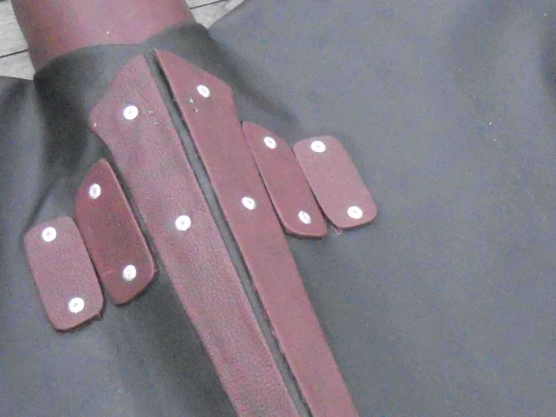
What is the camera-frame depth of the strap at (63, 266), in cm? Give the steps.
Edge pixels: (44, 221), (81, 324)
Real span across the line of sight ≈ 6.9 cm
Apparent span = √((81 − 44)² + (324 − 221)²) = 109 px
Focal length ≈ 1010 px
Distance = focal length × real span / apparent span = 1010 × 6.9 / 109 = 63.9 cm
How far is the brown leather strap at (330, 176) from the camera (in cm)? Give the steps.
Edge pixels: (313, 137), (357, 226)
Real span across the line of sight ≈ 6.8 cm
Apparent span = √((357 − 313)² + (226 − 137)²) = 99 px
Distance = focal length × real span / apparent span = 1010 × 6.8 / 99 = 69.4 cm
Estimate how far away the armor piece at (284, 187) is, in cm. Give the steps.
Edge pixels: (257, 125), (309, 237)
Real span across the line of sight ≈ 8.3 cm
Apparent span = √((309 − 257)² + (237 − 125)²) = 123 px
Distance = focal length × real span / apparent span = 1010 × 8.3 / 123 = 68.2 cm
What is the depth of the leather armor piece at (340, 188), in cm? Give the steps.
Edge pixels: (313, 137), (357, 226)
Real span across the line of sight ≈ 6.8 cm
Apparent span = √((357 − 313)² + (226 − 137)²) = 99 px
Distance = focal length × real span / apparent span = 1010 × 6.8 / 99 = 69.4 cm
